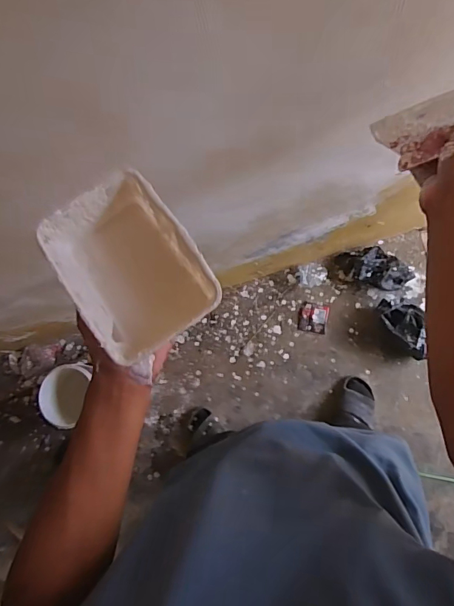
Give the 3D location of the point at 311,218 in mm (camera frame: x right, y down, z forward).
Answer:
(193, -192, 982)

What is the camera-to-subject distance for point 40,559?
14.33 inches

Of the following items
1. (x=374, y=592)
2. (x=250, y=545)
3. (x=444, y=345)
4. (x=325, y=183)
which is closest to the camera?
(x=374, y=592)

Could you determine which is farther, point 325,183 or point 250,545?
point 325,183

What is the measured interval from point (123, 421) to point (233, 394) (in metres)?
0.966

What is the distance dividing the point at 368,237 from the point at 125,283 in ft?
3.519

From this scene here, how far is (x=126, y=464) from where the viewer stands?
425 mm

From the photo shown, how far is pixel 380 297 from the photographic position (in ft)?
4.389

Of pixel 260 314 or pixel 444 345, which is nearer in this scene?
pixel 444 345

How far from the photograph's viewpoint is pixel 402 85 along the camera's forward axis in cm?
57.5

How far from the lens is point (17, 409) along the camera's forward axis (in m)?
1.447

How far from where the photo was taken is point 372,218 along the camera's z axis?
113.4 cm

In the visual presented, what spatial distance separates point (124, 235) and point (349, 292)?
3.409 ft

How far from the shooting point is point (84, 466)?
1.318 ft

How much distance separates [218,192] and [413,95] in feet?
1.008

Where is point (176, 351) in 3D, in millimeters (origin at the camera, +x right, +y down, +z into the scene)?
(-166, 160, 1408)

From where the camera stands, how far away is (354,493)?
41.3cm

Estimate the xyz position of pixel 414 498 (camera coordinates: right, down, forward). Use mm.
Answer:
(202, 211, 464)

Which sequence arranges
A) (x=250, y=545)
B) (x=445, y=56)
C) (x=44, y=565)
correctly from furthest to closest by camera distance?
(x=445, y=56) → (x=44, y=565) → (x=250, y=545)

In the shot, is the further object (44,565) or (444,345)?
(444,345)

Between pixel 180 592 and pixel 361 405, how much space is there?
1137 millimetres

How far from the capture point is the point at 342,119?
617 mm

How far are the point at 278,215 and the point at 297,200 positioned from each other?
0.065 m
